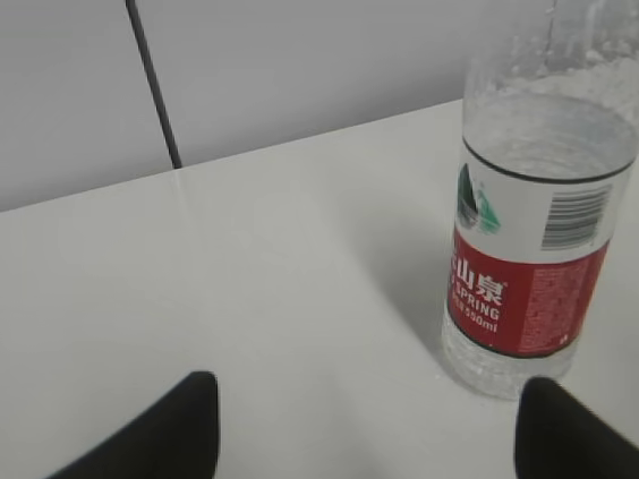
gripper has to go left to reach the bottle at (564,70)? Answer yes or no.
No.
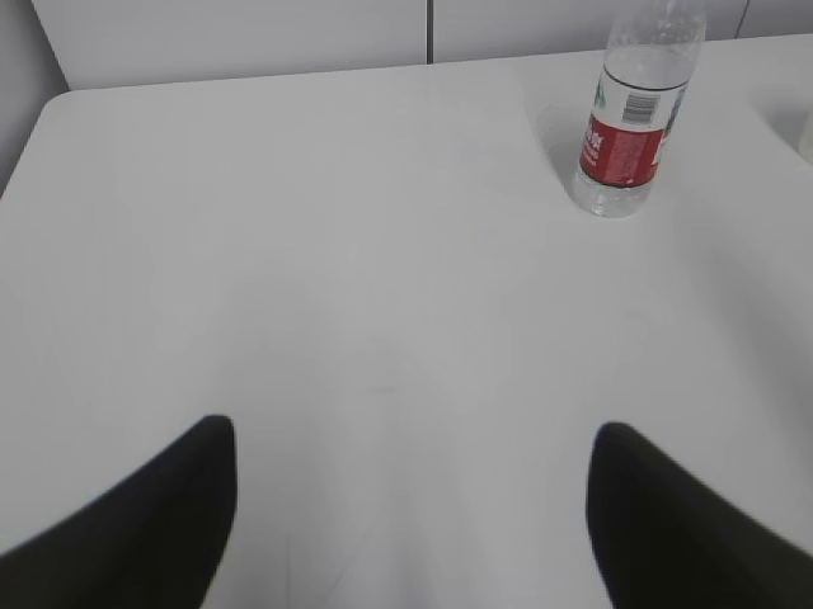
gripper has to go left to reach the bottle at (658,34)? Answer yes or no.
No.
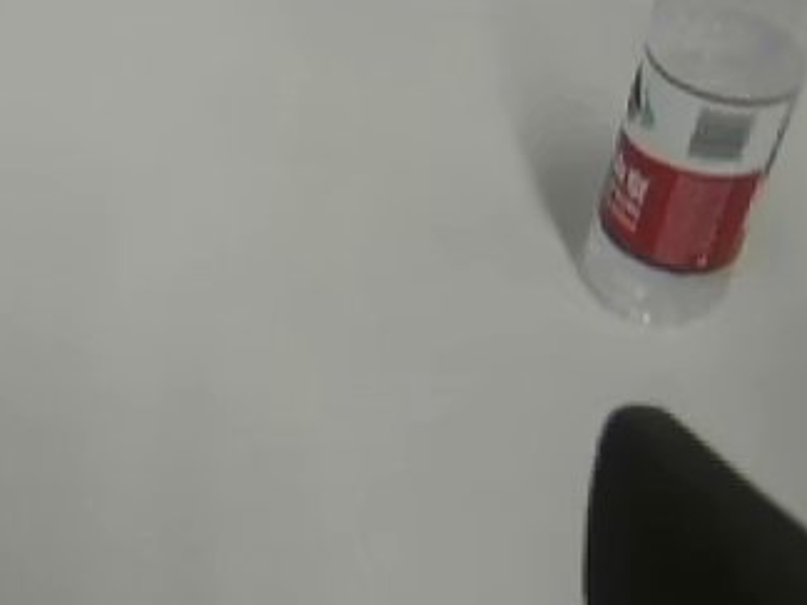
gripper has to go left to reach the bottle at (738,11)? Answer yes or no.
No.
